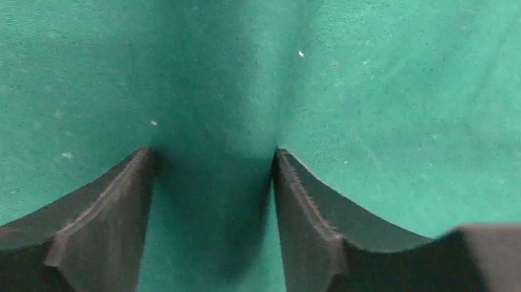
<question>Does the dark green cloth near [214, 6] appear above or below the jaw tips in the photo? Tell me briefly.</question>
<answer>The dark green cloth near [214, 6] appears above the jaw tips in the photo.</answer>
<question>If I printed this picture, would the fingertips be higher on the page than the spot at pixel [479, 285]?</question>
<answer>Yes.</answer>
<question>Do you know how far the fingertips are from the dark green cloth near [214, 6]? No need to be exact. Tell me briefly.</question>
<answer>2 in, roughly.</answer>
